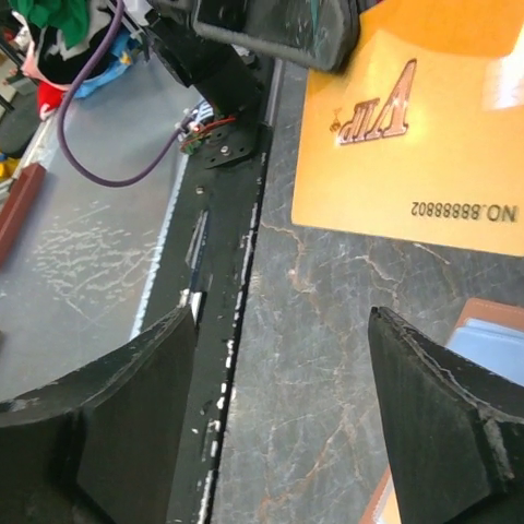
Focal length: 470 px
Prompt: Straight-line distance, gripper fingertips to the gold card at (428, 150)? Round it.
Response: 8 centimeters from the fingertips.

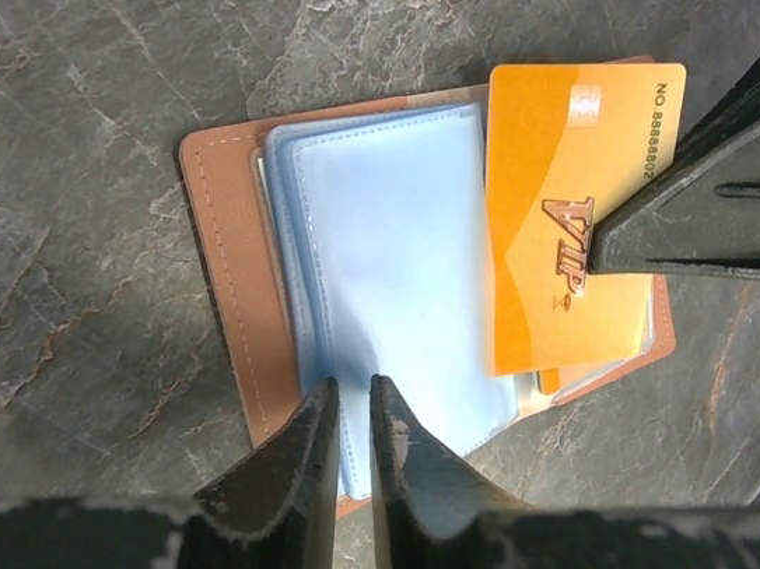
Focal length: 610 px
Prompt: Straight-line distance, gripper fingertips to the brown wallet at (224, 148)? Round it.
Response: 6 centimeters from the fingertips.

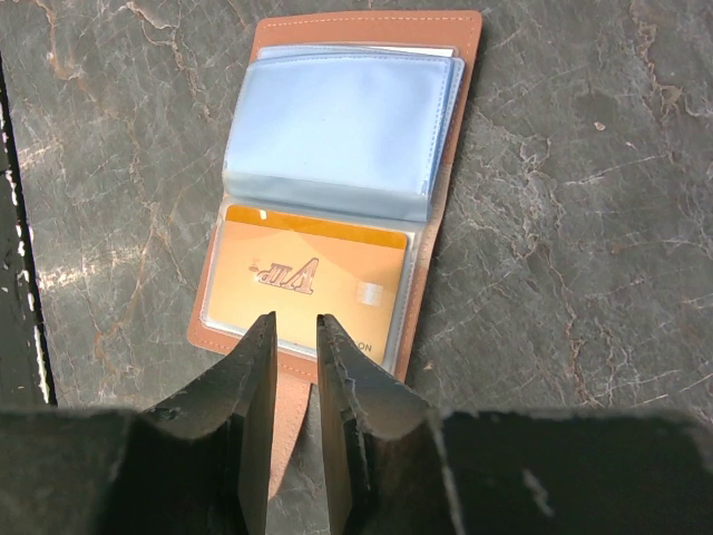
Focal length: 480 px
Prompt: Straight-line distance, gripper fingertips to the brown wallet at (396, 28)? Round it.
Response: 13 centimeters from the fingertips.

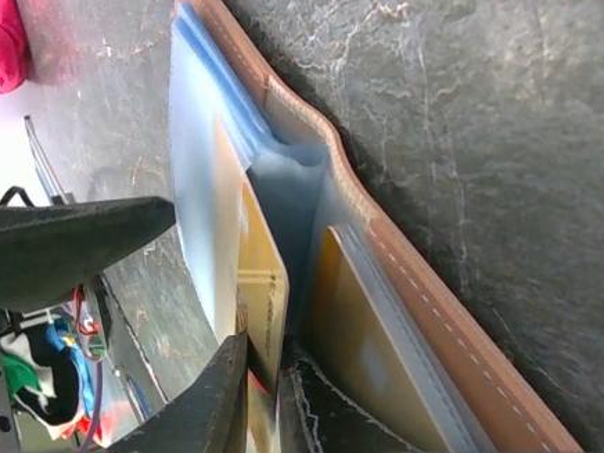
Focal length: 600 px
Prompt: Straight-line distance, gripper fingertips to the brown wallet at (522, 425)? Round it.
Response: 7 centimeters from the fingertips.

